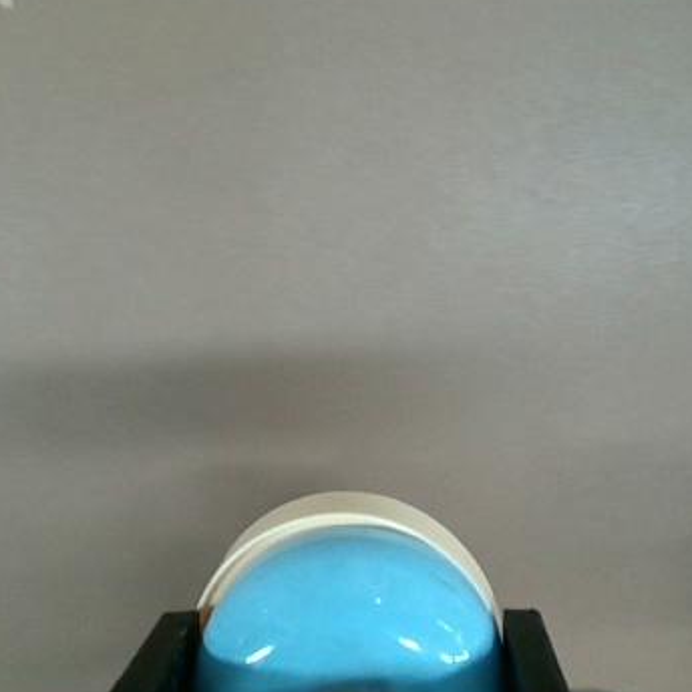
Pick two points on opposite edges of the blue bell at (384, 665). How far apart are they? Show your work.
True size ≈ 5.4 cm
Edge pixels: (198, 665), (501, 665)
Size in pixels = 501 − 198 = 303 px
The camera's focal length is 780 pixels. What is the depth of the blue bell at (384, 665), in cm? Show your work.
Distance = focal length × true size / size in pixels = 780 × 5.4 / 303 = 13.9 cm
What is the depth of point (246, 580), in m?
0.139
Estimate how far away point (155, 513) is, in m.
0.268
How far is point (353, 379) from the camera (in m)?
0.263
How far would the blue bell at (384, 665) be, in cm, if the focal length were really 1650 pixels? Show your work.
Distance = focal length × true size / size in pixels = 1650 × 5.4 / 303 = 29.4 cm
